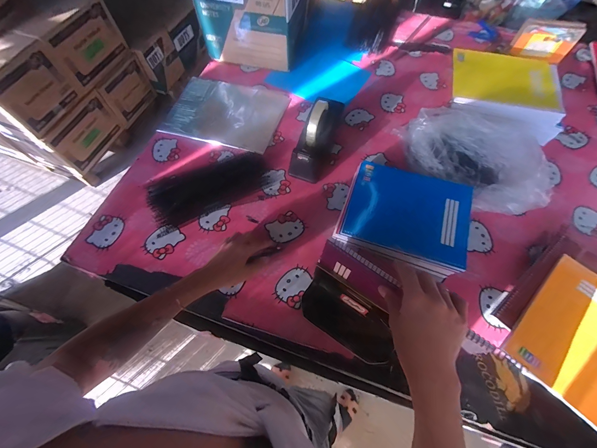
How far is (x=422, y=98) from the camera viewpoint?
83.9cm

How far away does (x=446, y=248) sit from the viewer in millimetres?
563

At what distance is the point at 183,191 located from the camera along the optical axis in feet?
2.222

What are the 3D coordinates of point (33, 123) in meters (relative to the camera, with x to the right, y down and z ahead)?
(-1.250, -0.474, 1.306)

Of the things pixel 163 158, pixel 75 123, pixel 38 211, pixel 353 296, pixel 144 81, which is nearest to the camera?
pixel 353 296

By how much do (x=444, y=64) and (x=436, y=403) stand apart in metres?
1.002

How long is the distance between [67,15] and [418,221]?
1899mm

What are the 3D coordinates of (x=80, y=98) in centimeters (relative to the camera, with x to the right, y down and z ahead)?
(-119.5, -68.8, 152.2)

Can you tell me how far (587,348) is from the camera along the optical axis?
19.20 inches

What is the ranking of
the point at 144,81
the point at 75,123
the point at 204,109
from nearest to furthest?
the point at 204,109 → the point at 75,123 → the point at 144,81

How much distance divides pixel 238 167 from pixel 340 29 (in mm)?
670

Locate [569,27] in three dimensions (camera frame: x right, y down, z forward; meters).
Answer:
(0.801, -0.580, 0.818)

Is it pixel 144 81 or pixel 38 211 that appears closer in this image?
pixel 38 211

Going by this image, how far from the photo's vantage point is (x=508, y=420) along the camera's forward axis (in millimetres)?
481

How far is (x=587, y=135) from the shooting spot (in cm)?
77.6

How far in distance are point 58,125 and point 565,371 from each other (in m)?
2.093

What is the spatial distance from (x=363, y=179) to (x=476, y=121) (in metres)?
0.312

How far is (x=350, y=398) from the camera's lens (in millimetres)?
1232

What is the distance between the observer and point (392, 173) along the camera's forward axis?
646 millimetres

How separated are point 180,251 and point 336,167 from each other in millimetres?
432

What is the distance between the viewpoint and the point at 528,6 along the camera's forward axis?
1.875 meters

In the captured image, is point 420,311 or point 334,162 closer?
point 420,311

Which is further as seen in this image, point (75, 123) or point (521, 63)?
point (75, 123)
